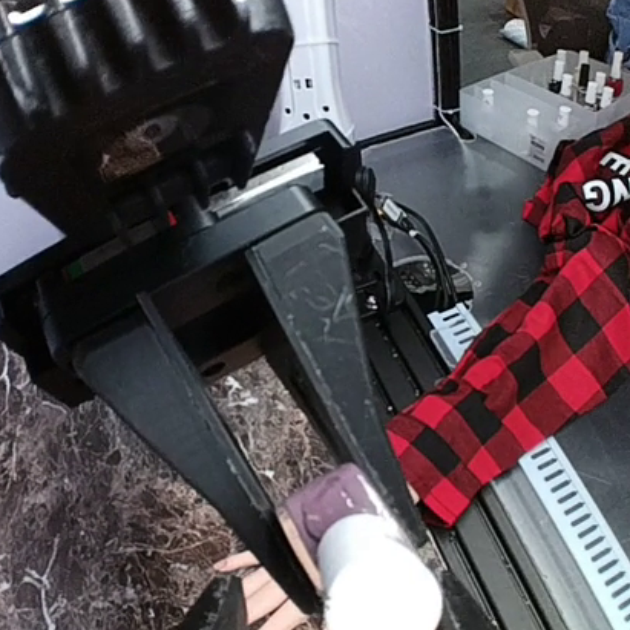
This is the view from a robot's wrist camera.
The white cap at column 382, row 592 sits 2.4 inches from the camera.
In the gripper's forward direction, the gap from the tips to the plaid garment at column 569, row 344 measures 12.8 inches.
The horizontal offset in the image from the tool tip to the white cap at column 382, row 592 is 0.2 inches to the right.
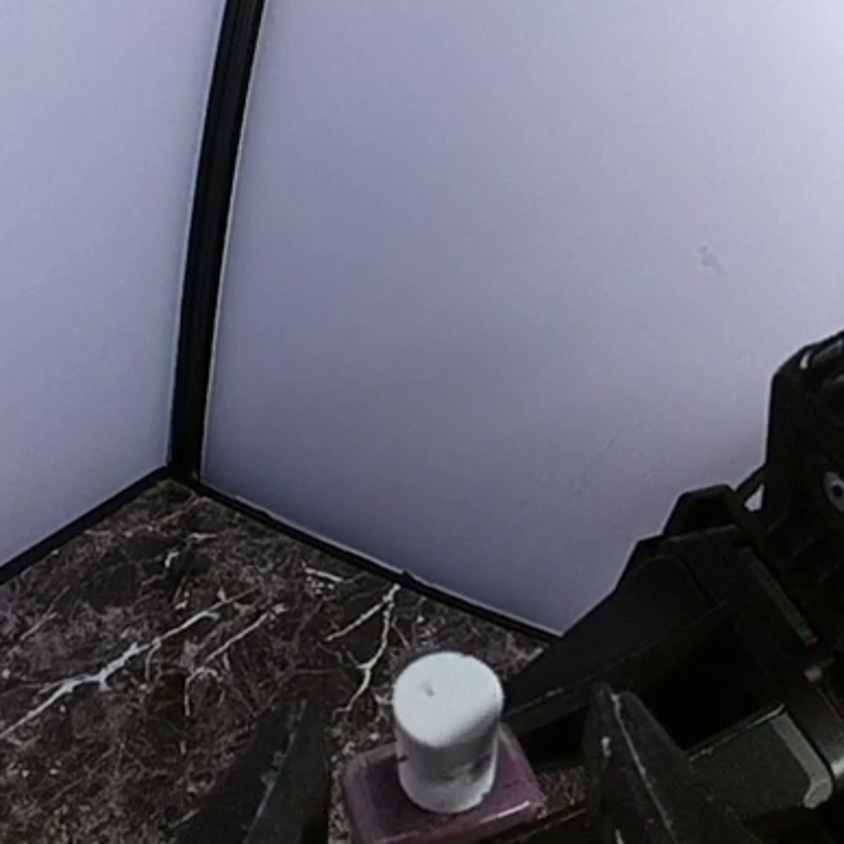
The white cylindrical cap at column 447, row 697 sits 3.8 inches from the camera.
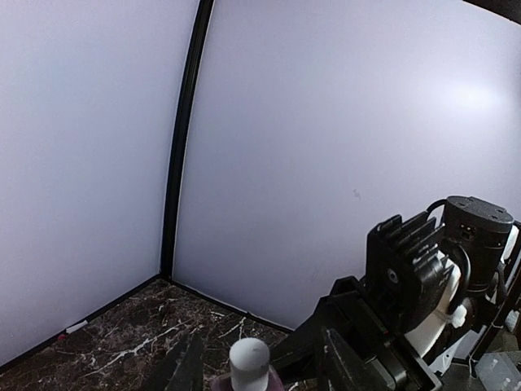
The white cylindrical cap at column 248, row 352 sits 3.8 inches from the camera.
